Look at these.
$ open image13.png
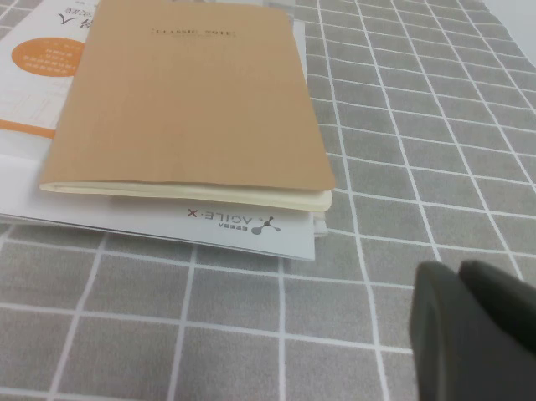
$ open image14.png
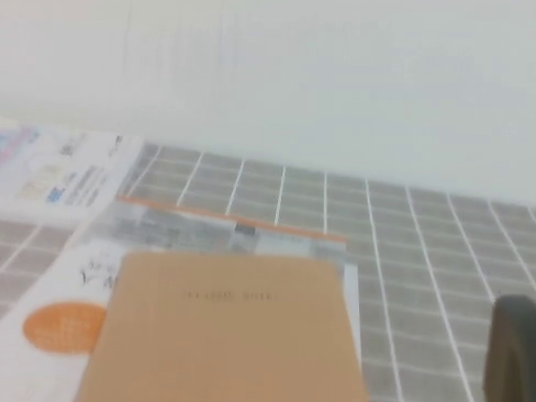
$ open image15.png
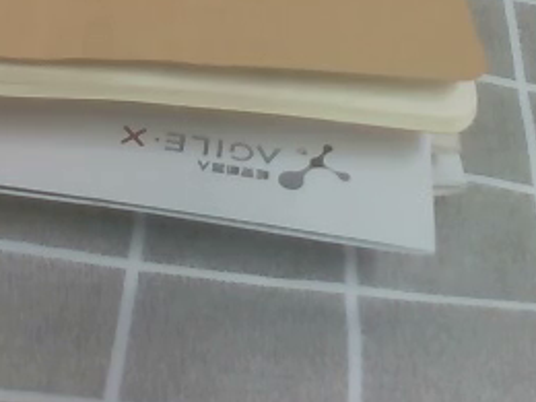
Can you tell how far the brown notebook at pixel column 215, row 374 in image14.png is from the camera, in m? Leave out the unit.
0.331

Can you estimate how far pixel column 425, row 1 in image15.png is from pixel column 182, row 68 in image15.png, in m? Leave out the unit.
0.056

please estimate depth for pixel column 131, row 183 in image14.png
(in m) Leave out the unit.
0.655

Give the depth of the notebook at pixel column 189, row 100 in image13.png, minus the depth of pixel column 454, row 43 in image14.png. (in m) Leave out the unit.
-0.401

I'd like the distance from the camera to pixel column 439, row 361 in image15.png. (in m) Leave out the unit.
0.264

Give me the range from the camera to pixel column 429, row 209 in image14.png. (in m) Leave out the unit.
0.719

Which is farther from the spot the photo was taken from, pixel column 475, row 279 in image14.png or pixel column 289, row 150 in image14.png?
pixel column 289, row 150 in image14.png

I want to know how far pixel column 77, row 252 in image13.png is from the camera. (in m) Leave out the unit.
0.263

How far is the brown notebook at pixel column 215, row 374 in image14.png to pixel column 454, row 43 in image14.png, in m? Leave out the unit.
0.489

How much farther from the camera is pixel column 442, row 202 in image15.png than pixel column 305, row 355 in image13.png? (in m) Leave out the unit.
0.058

